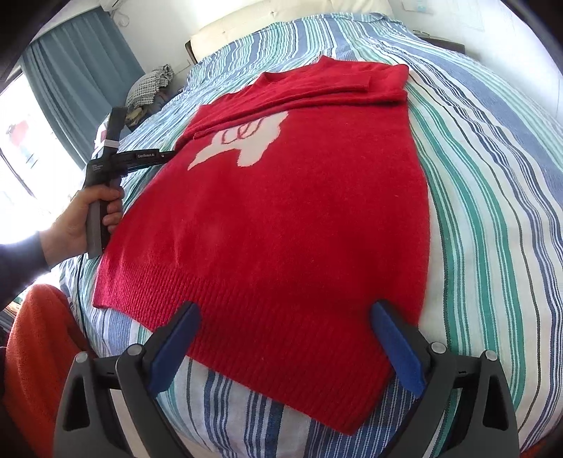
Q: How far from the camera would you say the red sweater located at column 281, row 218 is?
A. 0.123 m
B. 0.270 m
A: A. 0.123 m
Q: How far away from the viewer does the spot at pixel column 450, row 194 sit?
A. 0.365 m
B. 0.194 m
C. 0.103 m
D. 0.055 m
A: C. 0.103 m
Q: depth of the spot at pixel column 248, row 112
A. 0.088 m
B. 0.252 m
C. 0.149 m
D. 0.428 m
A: B. 0.252 m
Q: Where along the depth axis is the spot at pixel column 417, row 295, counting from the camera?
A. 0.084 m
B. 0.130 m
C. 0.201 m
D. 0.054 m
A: A. 0.084 m
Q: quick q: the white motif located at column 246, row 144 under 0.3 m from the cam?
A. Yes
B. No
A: A. Yes
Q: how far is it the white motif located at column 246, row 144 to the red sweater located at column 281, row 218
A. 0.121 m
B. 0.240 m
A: A. 0.121 m
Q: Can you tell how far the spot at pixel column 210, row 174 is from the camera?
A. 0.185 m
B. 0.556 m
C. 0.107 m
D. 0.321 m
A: A. 0.185 m
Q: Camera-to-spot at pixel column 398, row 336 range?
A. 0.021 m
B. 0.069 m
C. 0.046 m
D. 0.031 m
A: B. 0.069 m
